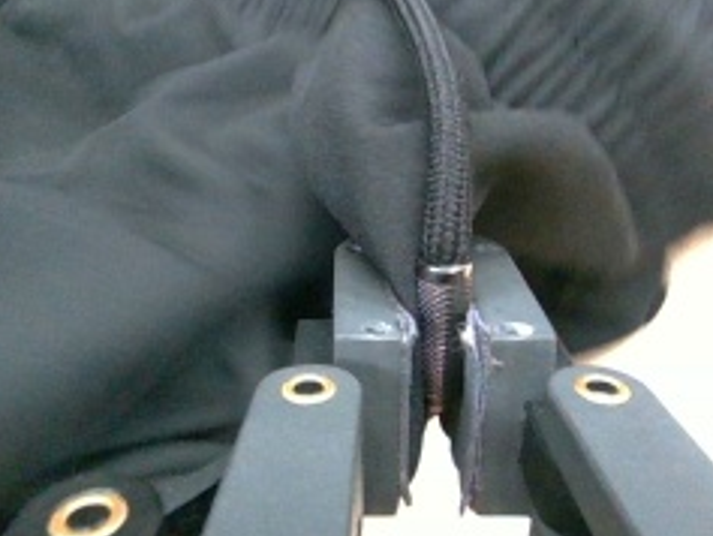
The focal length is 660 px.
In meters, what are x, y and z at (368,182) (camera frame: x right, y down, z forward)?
(0.002, -0.012, 0.094)

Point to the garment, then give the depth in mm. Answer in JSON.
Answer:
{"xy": [100, 188], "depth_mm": 178}

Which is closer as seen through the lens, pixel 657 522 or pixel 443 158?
pixel 657 522

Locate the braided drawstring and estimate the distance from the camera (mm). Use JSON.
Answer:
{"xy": [437, 112], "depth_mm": 90}

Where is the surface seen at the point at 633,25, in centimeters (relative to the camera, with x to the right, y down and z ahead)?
(6.6, -5.8, 15.4)

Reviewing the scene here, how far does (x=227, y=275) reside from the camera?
0.152m

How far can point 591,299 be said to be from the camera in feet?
0.526

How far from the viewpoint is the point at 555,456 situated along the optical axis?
6.6 cm

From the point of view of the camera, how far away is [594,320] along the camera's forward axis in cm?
16.4

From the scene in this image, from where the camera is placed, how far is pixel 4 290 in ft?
0.527

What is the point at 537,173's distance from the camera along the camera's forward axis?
116mm

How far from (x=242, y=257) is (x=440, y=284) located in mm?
79

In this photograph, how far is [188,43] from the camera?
216mm

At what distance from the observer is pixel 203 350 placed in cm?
14.7

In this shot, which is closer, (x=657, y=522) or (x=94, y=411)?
(x=657, y=522)

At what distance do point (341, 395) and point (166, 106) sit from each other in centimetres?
14.5

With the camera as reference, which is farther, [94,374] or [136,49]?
[136,49]

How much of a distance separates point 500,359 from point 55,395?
100mm

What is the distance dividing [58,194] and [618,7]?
0.154m
